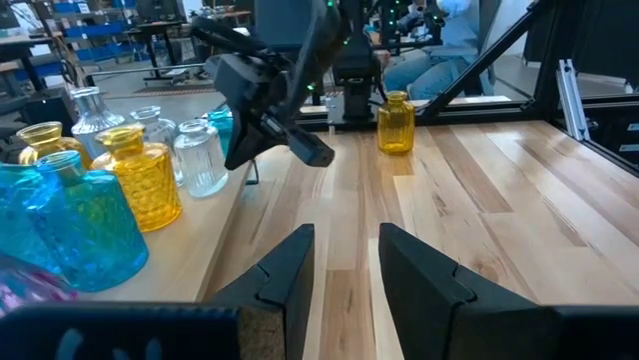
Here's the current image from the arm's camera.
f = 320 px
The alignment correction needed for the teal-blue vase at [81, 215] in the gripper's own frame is 185 mm left and 46 mm down.
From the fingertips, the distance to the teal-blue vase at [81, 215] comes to 221 mm.
